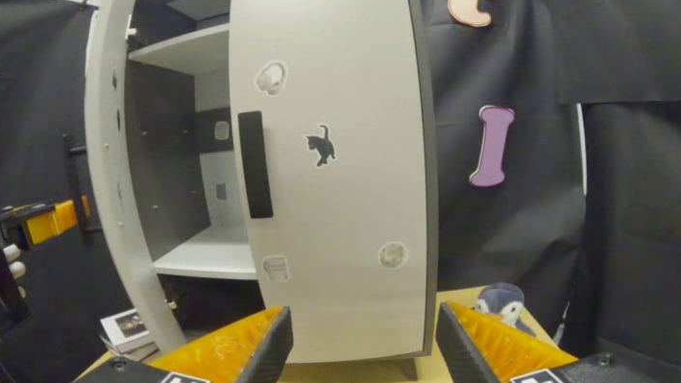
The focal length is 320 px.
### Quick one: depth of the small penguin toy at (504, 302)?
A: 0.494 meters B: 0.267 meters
A

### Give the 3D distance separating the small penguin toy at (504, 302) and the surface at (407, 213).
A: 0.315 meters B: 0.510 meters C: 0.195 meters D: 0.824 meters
A

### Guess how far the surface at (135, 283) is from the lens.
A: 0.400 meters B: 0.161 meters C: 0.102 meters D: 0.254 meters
A

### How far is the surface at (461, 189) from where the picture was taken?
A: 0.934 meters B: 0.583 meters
A

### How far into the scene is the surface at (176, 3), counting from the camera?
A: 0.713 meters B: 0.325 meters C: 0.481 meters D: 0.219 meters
C

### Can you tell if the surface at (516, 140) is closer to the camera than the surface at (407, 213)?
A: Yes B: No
B

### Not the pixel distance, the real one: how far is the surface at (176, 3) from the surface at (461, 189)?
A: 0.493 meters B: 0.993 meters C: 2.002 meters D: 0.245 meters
B

